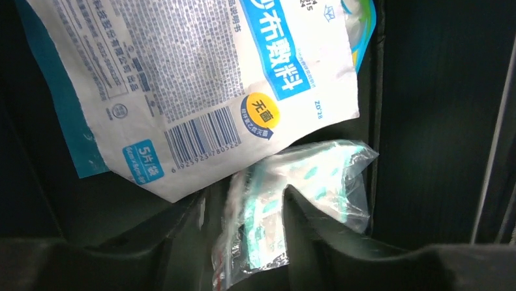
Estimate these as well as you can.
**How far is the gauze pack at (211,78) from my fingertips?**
Looks like 6.7 centimeters.

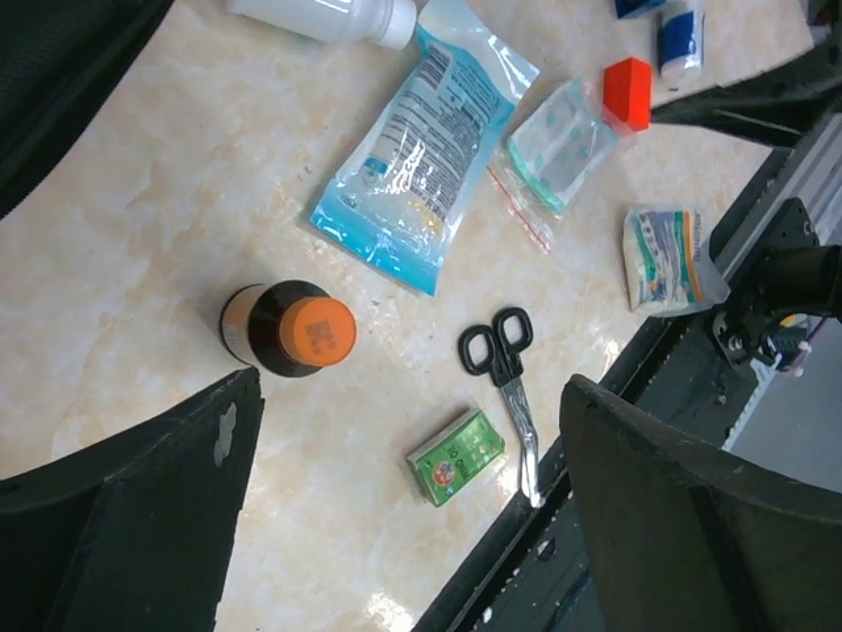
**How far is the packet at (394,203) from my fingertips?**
Looks like 21.2 centimeters.

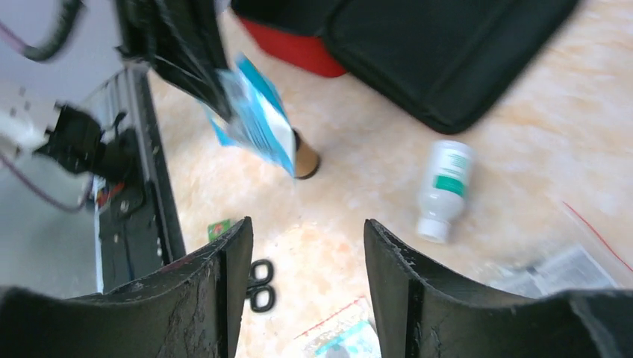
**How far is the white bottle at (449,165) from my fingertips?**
Looks like 21.8 centimeters.

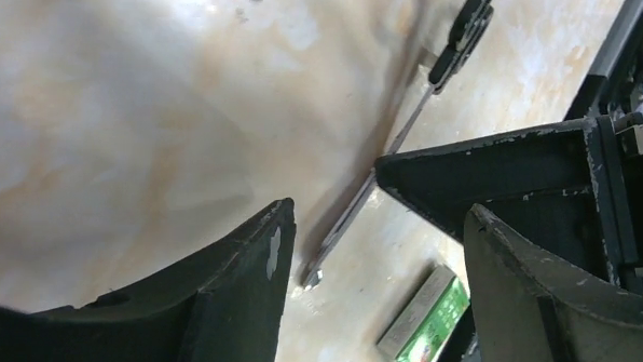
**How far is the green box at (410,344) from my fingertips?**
Looks like 12.3 centimeters.

